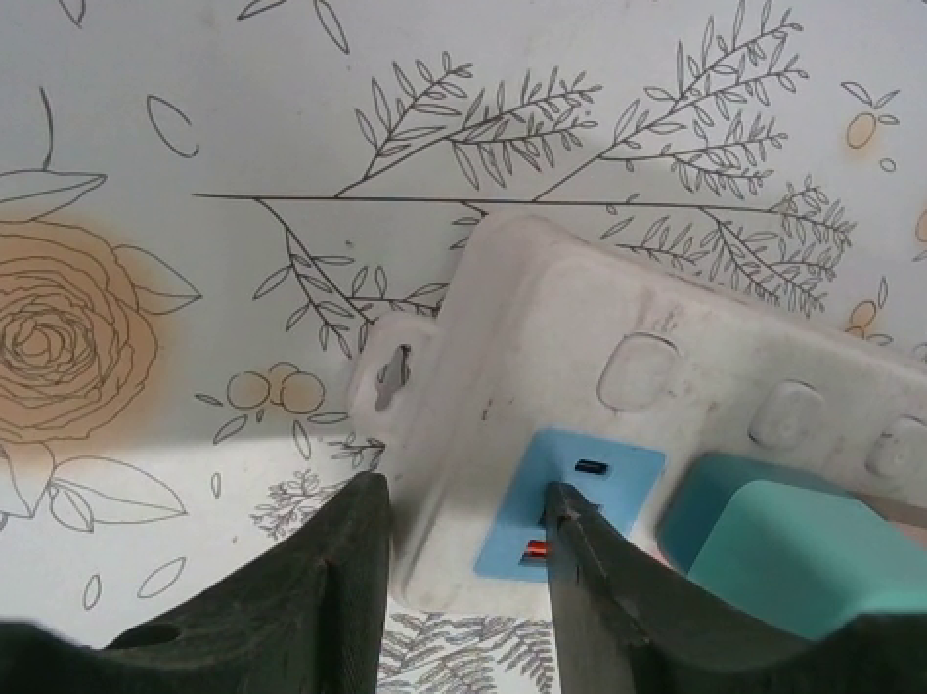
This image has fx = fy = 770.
[INFO] the blue outlet seen at x=566, y=458 depth (cm): 14.6
[INFO] sideways offset of the blue outlet seen at x=566, y=458 from fingertips (cm; positive means right): 1.9
